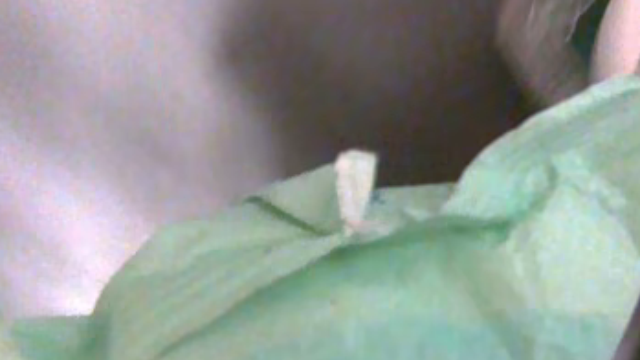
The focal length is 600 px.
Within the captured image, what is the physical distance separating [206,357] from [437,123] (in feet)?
0.20

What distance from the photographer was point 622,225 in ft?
0.23

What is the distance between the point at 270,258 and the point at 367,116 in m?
0.05

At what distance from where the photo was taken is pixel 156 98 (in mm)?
109

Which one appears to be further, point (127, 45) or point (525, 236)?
point (127, 45)

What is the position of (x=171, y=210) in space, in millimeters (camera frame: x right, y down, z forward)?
(-27, 6, 114)

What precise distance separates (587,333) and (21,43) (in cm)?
9.9

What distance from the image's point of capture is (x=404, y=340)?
0.06 meters

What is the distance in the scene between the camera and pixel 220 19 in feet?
0.34

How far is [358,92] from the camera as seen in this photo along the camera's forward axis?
0.351 ft

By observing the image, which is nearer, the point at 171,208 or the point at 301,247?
the point at 301,247

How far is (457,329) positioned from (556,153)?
0.085ft

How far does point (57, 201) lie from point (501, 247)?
83 mm

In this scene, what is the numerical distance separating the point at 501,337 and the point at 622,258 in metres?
0.02

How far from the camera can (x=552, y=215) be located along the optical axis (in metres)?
0.07

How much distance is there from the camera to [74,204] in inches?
4.50

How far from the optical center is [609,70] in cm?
8.5

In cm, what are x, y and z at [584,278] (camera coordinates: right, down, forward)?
(3.1, 1.2, 6.7)

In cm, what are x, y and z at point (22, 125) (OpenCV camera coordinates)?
(-5.1, -0.9, 11.1)

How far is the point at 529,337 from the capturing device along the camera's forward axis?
0.210 feet

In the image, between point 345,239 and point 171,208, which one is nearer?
point 345,239
